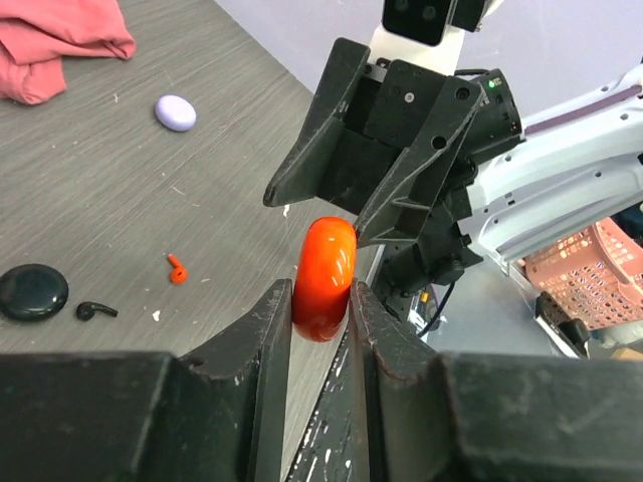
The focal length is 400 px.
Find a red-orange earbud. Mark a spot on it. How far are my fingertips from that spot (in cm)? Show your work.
Where the fingertips would meet: at (315, 287), depth ~ 14.9 cm
Red-orange earbud: at (179, 273), depth ~ 40.1 cm
Forward = object depth - fingertip depth = 40.1 - 14.9 = 25.2 cm
Right of the fingertips ~ -14.3 cm
Down from the fingertips ~ 1.5 cm
Total distance = sqrt(forward**2 + right**2 + down**2) = sqrt(25.2**2 + (-14.3)**2 + 1.5**2) = 29.0 cm
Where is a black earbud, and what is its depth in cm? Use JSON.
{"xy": [87, 308], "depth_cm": 33.2}
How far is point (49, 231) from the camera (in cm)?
35.3
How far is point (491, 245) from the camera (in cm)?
47.5
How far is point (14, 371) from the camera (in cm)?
3.4
